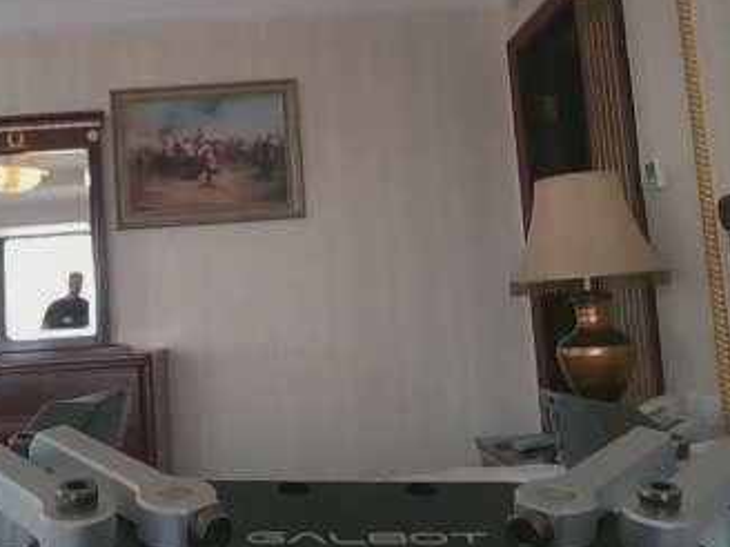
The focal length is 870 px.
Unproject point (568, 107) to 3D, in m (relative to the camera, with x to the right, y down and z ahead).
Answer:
(0.742, -0.612, 3.227)

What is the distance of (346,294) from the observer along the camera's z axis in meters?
3.60

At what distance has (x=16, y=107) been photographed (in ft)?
11.39

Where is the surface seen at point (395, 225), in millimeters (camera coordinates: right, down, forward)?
(120, -202, 3634)

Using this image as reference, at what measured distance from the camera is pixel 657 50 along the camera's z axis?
2381 mm

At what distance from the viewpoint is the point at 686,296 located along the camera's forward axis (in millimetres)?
2351

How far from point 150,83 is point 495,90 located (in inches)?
57.24

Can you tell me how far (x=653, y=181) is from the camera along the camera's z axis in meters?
2.48

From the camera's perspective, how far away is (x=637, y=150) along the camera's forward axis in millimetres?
2564

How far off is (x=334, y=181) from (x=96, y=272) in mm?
1038

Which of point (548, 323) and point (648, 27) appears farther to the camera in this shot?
point (548, 323)

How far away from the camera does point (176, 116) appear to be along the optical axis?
3.54m

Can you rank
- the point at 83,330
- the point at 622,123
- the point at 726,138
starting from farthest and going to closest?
the point at 83,330 > the point at 622,123 > the point at 726,138

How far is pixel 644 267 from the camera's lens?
2.32m

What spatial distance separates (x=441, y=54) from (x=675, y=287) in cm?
168.7

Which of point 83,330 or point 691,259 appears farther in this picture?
point 83,330

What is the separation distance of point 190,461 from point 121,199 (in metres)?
1.09

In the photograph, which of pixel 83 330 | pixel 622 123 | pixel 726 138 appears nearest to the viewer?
pixel 726 138

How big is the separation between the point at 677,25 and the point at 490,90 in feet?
4.89

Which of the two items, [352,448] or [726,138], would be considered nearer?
[726,138]

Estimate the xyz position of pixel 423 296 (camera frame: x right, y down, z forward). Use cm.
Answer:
(23.6, 9.0, 363.3)

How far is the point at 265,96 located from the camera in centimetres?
359.1

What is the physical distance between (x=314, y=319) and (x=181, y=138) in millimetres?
924
